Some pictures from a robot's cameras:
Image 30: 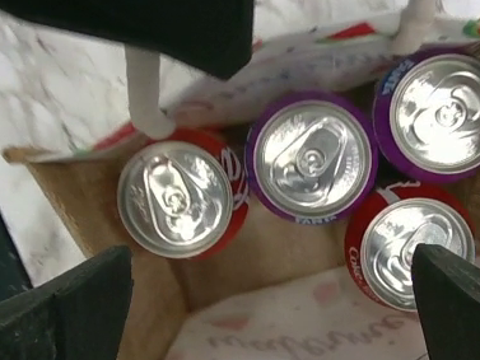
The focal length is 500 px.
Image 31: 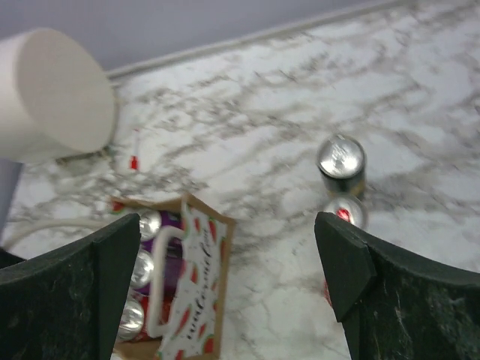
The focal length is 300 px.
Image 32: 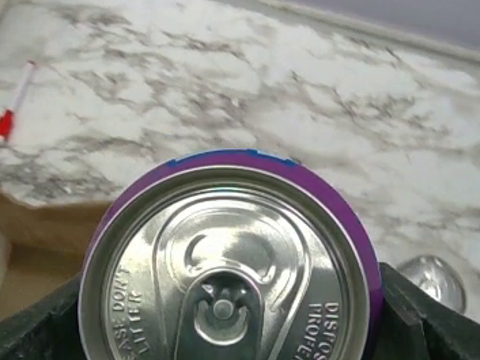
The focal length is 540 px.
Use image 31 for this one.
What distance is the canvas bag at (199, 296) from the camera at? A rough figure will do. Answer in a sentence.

The image puts the canvas bag at (199, 296) at a depth of 39 cm.

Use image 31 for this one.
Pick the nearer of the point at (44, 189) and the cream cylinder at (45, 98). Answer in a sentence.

In the depth comparison of the point at (44, 189) and the cream cylinder at (45, 98), the closer one is the cream cylinder at (45, 98).

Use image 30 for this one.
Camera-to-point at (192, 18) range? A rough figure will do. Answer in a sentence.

From where the picture was taken, the point at (192, 18) is about 13 cm away.

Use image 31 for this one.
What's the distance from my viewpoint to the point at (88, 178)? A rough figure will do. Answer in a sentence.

Looking through the camera, the point at (88, 178) is about 67 cm away.

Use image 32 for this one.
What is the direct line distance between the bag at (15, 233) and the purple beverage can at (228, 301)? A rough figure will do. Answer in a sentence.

From the bag at (15, 233) to the purple beverage can at (228, 301) it is 40 cm.

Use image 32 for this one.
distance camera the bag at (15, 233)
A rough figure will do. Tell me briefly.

The camera depth at the bag at (15, 233) is 45 cm.

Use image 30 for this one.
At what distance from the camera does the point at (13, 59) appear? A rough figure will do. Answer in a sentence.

The point at (13, 59) appears at a camera distance of 36 cm.

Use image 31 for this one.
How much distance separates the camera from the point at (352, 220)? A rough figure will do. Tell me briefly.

The depth of the point at (352, 220) is 33 cm.

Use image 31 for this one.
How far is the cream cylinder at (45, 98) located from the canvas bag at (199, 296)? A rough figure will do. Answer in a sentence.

In the real scene, the cream cylinder at (45, 98) and the canvas bag at (199, 296) are separated by 44 cm, point to point.

